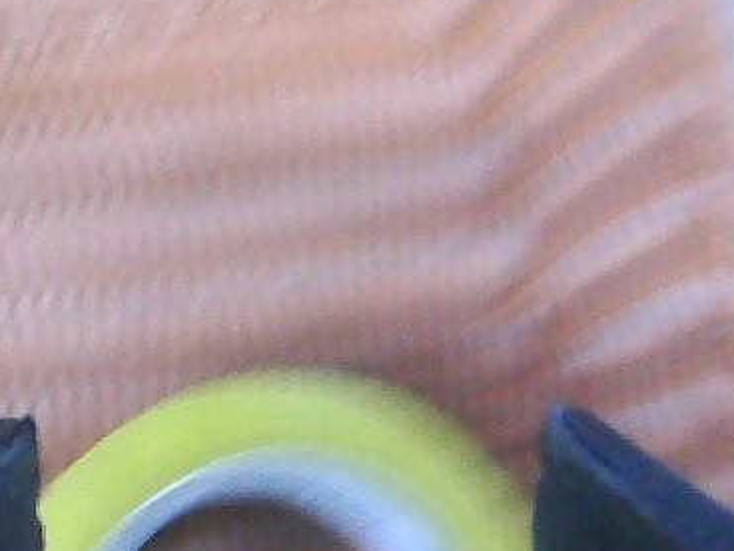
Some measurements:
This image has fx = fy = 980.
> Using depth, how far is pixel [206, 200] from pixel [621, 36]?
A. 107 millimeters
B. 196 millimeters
A
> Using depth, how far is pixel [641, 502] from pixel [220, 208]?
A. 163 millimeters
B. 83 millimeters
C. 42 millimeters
A
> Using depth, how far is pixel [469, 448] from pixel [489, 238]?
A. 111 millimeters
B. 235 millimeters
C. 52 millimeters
C
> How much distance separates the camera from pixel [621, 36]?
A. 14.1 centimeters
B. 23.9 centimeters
B
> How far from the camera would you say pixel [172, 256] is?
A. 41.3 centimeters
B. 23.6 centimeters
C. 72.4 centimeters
B
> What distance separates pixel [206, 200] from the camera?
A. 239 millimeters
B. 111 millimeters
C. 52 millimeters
A
